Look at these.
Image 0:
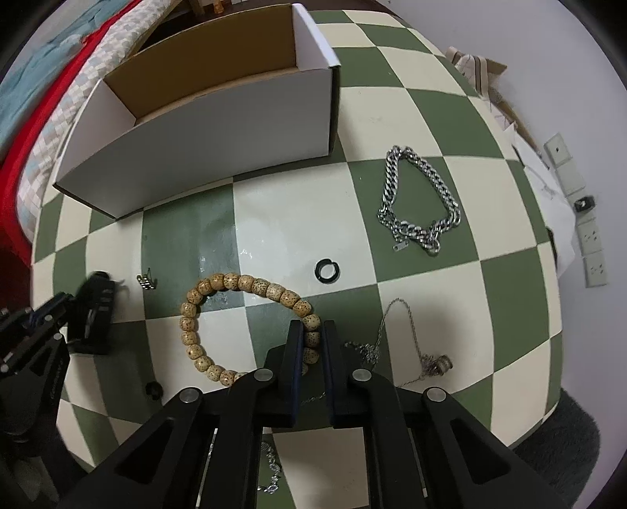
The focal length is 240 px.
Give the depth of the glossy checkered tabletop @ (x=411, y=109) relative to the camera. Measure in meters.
0.149
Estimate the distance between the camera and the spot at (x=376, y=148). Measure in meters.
0.142
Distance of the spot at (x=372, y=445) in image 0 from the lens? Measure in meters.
0.049
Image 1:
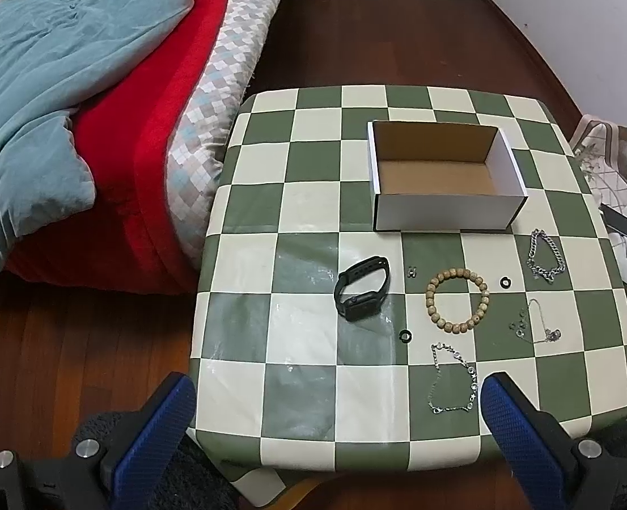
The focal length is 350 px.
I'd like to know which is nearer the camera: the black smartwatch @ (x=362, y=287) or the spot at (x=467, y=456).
spot at (x=467, y=456)
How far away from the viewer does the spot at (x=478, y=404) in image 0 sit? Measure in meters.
0.112
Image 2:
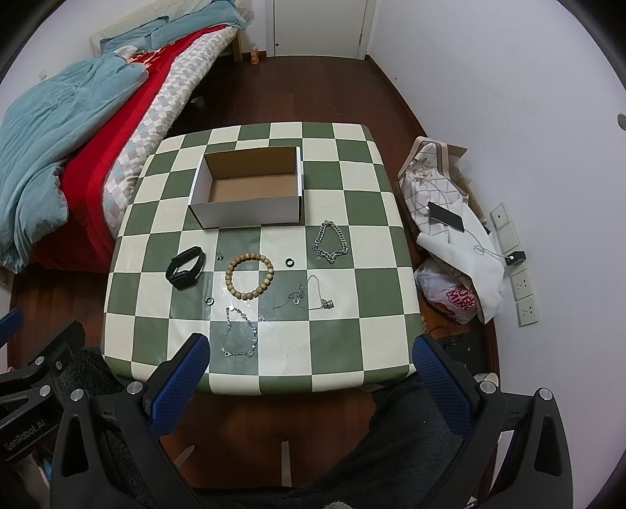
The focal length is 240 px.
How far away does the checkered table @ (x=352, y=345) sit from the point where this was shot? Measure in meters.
0.327
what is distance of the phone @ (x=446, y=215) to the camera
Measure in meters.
0.706
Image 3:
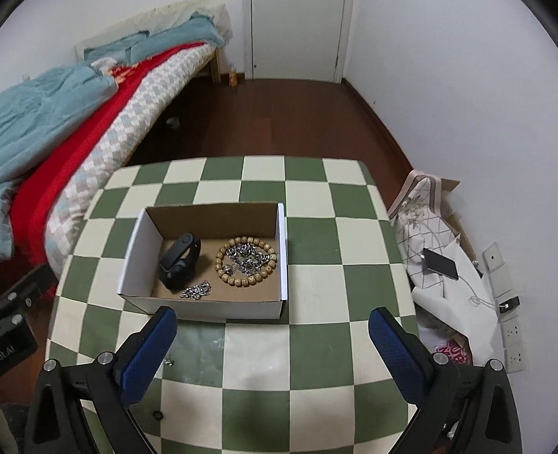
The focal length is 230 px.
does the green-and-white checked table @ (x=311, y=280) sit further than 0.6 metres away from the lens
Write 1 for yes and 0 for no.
0
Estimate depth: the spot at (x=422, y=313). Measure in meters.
0.571
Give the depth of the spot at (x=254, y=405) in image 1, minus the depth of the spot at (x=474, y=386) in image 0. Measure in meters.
0.208
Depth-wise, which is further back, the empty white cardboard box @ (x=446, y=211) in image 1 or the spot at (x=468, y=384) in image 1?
empty white cardboard box @ (x=446, y=211) in image 1
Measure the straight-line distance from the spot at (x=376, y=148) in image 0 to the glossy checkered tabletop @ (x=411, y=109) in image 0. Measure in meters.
0.059
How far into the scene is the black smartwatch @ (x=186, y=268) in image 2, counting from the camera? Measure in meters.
0.354
